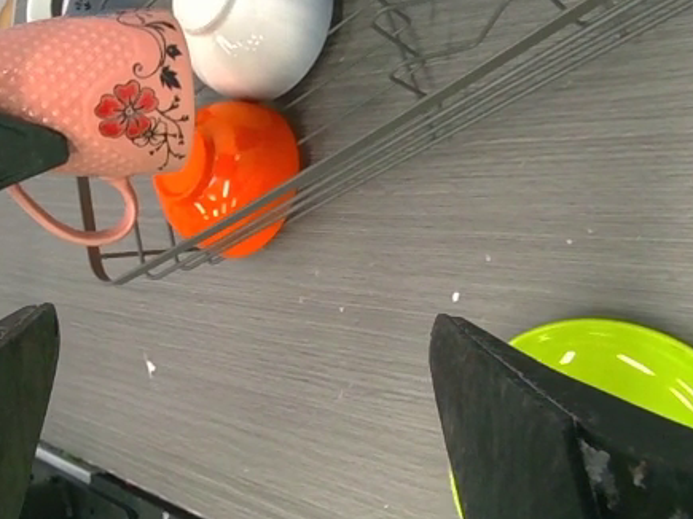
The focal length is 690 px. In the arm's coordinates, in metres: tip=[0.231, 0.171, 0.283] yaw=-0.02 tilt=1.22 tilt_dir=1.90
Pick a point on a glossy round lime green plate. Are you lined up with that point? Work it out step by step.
Glossy round lime green plate: at (617, 355)
Where the gripper would land if lowered vertically: (604, 360)
Gap right in the image: about 0.006 m
Gap up in the image: about 0.002 m
Image right, in the arm's axes = (cos(yaw), sin(yaw)) = (cos(-0.02), sin(-0.02)) = (1.000, -0.020)
Image up, in the arm's axes = (-sin(yaw), cos(yaw)) = (0.020, 1.000)
Move = gap right * image right + gap up * image up = 0.006 * (1.000, -0.020) + 0.002 * (0.020, 1.000) = (0.006, 0.002) m
New position = tip + move = (0.231, 0.171) + (0.006, 0.002) = (0.237, 0.173) m
Length of the move = sqrt(0.006^2 + 0.002^2) = 0.006 m
Lined up (within 0.02 m)? 0.006 < 0.02, so yes
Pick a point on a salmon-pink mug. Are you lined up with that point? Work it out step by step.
Salmon-pink mug: at (86, 74)
Where the gripper would land if lowered vertically: (604, 360)
Gap right in the image: about -0.136 m
Gap up in the image: about 0.120 m
Image right, in the arm's axes = (cos(yaw), sin(yaw)) = (cos(-0.02), sin(-0.02)) = (1.000, -0.020)
Image up, in the arm's axes = (-sin(yaw), cos(yaw)) = (0.020, 1.000)
Move = gap right * image right + gap up * image up = -0.136 * (1.000, -0.020) + 0.120 * (0.020, 1.000) = (-0.134, 0.123) m
New position = tip + move = (0.231, 0.171) + (-0.134, 0.123) = (0.097, 0.294) m
Length of the move = sqrt((-0.134)^2 + 0.123^2) = 0.182 m
Lined up (within 0.02 m)? 0.182 >= 0.02, so no
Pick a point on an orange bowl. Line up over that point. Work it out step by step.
Orange bowl: at (246, 152)
Where the gripper would land if lowered vertically: (604, 360)
Gap right in the image: about -0.187 m
Gap up in the image: about 0.135 m
Image right, in the arm's axes = (cos(yaw), sin(yaw)) = (cos(-0.02), sin(-0.02)) = (1.000, -0.020)
Image up, in the arm's axes = (-sin(yaw), cos(yaw)) = (0.020, 1.000)
Move = gap right * image right + gap up * image up = -0.187 * (1.000, -0.020) + 0.135 * (0.020, 1.000) = (-0.184, 0.139) m
New position = tip + move = (0.231, 0.171) + (-0.184, 0.139) = (0.047, 0.310) m
Length of the move = sqrt((-0.184)^2 + 0.139^2) = 0.231 m
Already lined up (within 0.02 m)? 0.231 >= 0.02, so no
